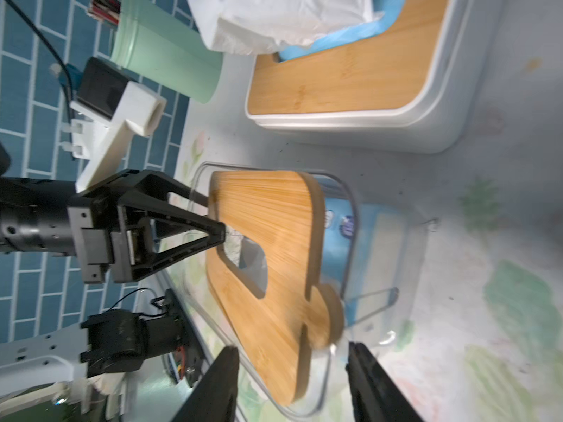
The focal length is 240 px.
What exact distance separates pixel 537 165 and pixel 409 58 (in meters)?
0.098

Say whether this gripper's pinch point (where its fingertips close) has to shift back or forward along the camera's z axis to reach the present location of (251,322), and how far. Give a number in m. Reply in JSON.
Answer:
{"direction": "forward", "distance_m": 0.064}

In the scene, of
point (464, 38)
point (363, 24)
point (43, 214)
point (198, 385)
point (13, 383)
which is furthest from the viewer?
point (13, 383)

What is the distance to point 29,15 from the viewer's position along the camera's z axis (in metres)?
0.442

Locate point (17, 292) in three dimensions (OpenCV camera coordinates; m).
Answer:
(-0.600, 0.174, 0.548)

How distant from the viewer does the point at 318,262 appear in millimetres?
109

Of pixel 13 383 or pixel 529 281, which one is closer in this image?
pixel 529 281

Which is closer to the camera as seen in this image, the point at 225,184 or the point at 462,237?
the point at 462,237

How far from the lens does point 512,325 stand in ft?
0.451

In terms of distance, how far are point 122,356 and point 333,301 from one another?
42.7cm

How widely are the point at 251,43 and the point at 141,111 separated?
0.096 m

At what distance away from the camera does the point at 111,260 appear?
17.7 cm

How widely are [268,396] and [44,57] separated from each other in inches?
26.62

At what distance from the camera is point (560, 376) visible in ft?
0.399

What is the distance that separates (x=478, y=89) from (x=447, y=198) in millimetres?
72

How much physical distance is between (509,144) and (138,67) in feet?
1.607

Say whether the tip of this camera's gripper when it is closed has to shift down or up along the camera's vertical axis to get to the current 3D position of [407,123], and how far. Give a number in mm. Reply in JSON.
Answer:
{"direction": "up", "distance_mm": 100}

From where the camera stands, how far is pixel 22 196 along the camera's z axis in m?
0.177

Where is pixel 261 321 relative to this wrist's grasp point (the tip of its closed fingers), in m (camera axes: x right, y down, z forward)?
(-0.015, 0.011, 0.052)

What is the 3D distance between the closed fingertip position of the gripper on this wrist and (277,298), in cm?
3.8

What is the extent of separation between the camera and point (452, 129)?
0.154 metres

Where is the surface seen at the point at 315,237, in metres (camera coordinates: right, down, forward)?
(0.016, 0.011, 0.107)

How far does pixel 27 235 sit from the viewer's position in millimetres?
184

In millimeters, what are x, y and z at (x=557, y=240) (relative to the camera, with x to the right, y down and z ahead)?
(155, 15, 128)

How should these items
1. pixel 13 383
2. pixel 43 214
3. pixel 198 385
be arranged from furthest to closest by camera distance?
pixel 13 383
pixel 43 214
pixel 198 385

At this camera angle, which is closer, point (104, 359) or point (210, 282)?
point (210, 282)

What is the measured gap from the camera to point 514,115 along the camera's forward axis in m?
0.148
